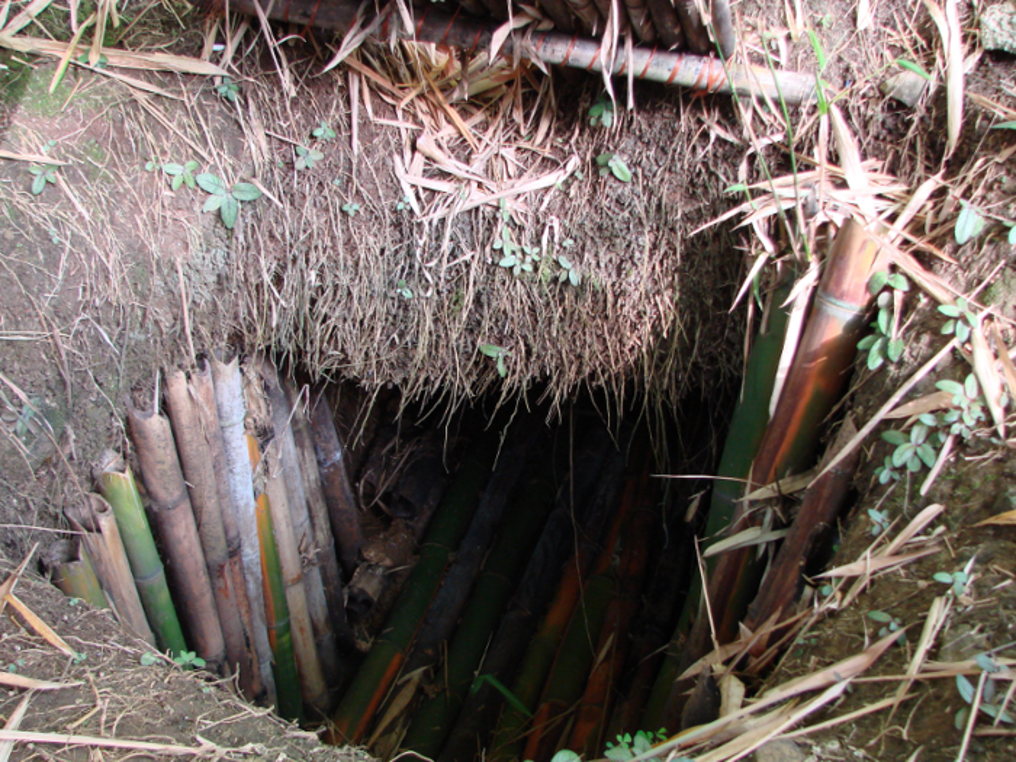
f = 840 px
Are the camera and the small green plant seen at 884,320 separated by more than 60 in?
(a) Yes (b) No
(b) No
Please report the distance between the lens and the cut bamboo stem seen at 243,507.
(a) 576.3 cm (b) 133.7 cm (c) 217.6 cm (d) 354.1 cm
(b) 133.7 cm
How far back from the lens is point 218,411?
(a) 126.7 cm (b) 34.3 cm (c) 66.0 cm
(a) 126.7 cm
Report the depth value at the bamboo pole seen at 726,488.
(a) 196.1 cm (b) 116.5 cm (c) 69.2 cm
(b) 116.5 cm
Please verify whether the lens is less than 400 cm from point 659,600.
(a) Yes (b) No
(a) Yes
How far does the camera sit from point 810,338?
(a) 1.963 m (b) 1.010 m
(b) 1.010 m
